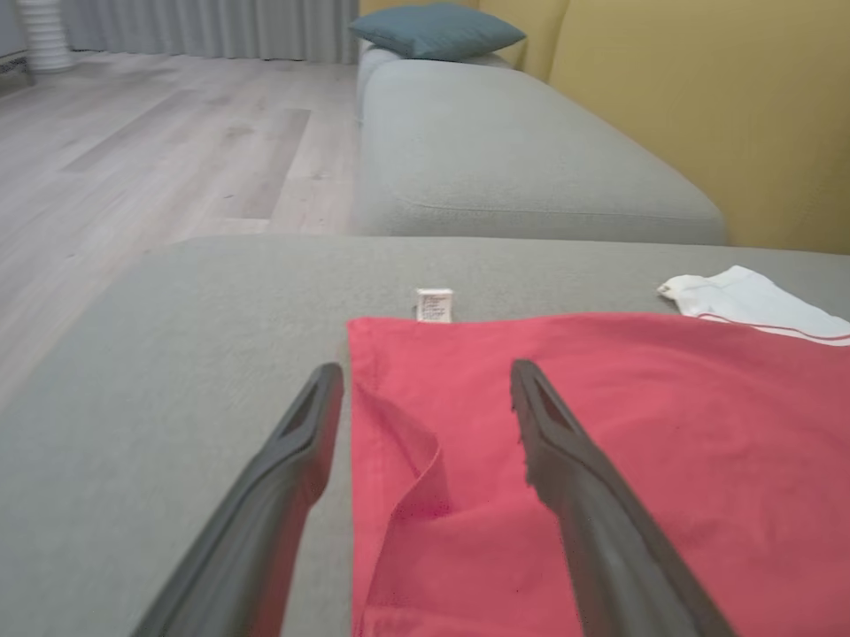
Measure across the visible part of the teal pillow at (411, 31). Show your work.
Physical size ≈ 62.4 cm
Opposite edges: (352, 31), (522, 31)
Apparent size = 522 − 352 = 170 px
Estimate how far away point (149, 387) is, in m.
0.262
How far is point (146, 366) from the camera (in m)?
0.275
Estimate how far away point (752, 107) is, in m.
0.660
